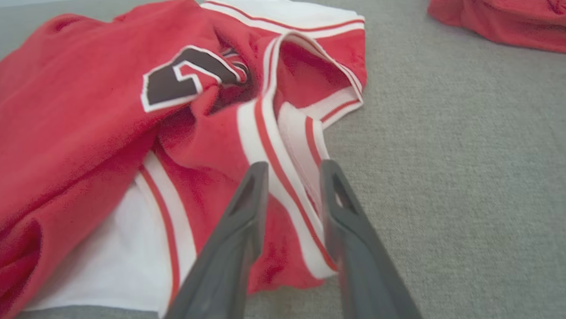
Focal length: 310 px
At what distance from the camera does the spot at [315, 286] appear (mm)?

It's about 142 millimetres away.

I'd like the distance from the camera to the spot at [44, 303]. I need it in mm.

About 155 millimetres.

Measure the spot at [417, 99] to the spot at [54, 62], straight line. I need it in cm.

The distance is about 23.1 centimetres.

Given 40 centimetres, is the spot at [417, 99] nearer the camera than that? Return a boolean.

True

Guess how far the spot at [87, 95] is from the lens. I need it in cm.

That's 17.4 centimetres.

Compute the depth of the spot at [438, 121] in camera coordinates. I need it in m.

0.195 metres, roughly.

